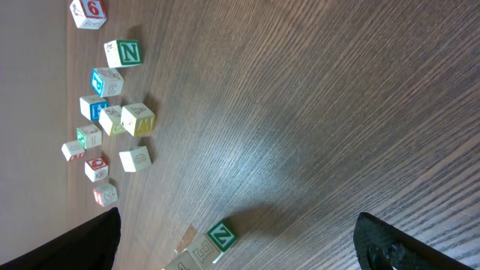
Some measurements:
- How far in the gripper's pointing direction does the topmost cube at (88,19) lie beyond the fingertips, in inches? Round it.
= 11
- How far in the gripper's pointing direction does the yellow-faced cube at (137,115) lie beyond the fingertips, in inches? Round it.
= 9
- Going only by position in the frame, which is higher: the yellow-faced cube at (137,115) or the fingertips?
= the yellow-faced cube at (137,115)
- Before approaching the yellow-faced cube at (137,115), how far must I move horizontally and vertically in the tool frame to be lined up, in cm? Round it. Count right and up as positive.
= -13, -3
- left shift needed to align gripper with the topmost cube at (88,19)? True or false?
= true
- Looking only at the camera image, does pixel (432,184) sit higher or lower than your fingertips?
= higher
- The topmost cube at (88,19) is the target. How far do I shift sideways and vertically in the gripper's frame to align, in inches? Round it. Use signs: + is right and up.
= -8, 3
